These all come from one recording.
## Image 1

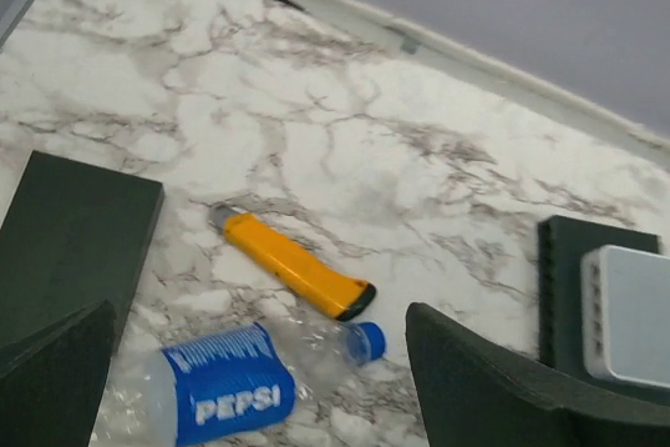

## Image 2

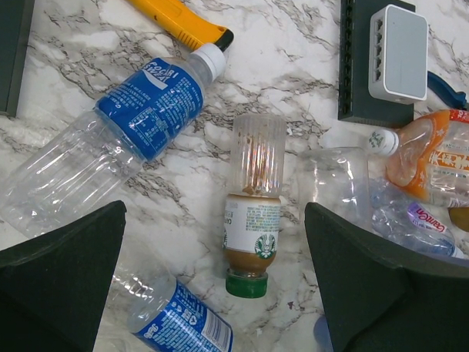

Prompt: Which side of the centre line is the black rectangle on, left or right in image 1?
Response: Left.

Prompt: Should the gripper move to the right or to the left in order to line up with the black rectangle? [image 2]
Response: Right.

